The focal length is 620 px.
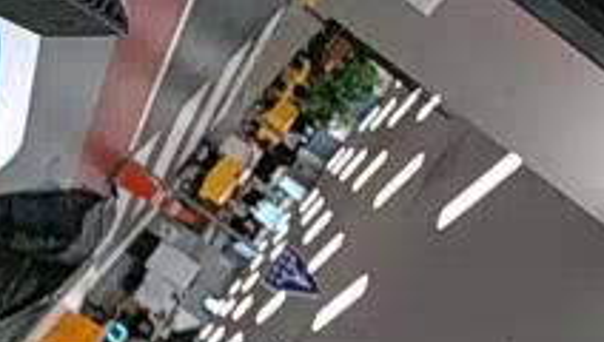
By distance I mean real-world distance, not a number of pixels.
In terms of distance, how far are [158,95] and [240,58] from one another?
6.892 ft

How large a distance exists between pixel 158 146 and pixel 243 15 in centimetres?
156.2

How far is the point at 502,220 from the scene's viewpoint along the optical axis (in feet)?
14.897

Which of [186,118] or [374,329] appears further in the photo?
[186,118]

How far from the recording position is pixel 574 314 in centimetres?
293.2

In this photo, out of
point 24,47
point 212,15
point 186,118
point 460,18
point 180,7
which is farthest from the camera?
point 186,118

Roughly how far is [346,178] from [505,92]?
9.171 meters

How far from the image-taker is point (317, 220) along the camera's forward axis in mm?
11487

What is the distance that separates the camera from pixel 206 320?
437.03 inches

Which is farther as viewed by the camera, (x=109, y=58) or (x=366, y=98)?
(x=366, y=98)

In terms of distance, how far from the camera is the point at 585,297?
294.5 centimetres

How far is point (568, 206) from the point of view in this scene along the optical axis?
3746 mm

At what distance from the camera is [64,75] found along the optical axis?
316.5 centimetres

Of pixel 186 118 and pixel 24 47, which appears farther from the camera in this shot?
pixel 186 118

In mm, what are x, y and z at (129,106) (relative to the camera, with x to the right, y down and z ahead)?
(-1223, -455, 4536)

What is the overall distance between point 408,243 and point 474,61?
154.63 inches

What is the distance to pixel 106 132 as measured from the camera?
4464 mm

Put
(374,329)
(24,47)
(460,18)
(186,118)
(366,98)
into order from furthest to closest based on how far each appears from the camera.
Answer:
(366,98)
(186,118)
(374,329)
(460,18)
(24,47)

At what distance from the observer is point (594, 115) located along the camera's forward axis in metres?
2.484

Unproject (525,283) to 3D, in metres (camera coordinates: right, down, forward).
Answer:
(1.352, 0.680, 3.609)

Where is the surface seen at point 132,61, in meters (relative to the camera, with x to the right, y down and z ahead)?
(-1.043, -0.679, 3.943)

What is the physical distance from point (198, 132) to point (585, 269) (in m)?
5.628

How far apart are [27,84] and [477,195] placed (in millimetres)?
4976
